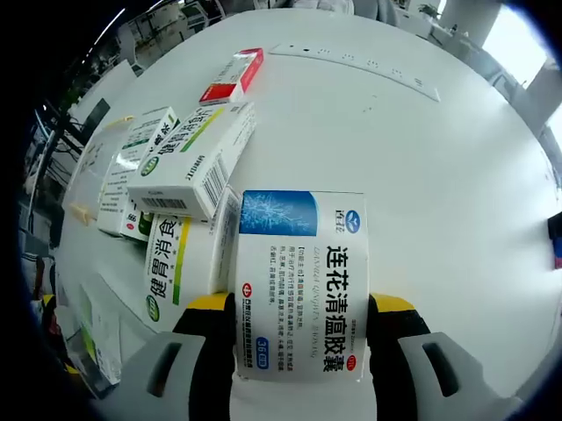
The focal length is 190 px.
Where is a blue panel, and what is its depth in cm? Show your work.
Pixel: (278, 213)
Edges: (241, 213), (316, 213)
Span in the image = 316 − 241 = 75 px
True span ≈ 4.3 cm
Depth = focal length × true span / span in the image = 190 × 4.3 / 75 = 10.9 cm
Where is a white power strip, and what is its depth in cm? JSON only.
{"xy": [369, 66], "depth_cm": 21.2}
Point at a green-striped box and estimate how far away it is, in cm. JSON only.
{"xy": [171, 263], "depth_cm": 9.8}
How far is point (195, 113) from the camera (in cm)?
13.2
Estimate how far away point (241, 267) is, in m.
0.095
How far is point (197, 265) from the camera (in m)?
0.099
